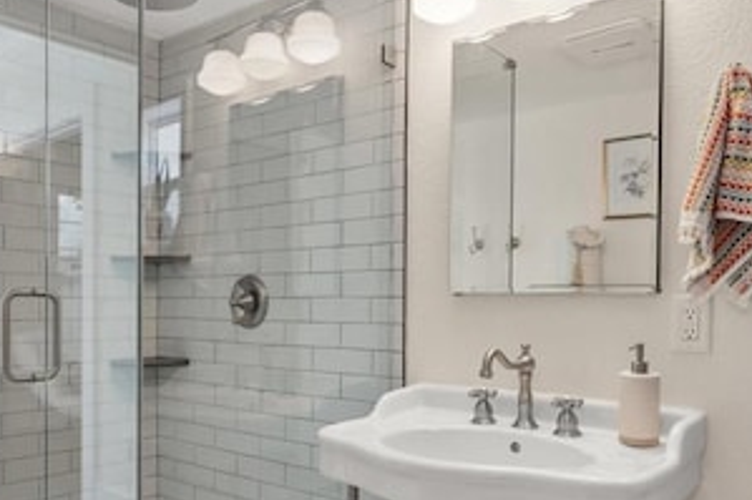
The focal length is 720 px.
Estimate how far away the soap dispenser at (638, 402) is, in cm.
158.4
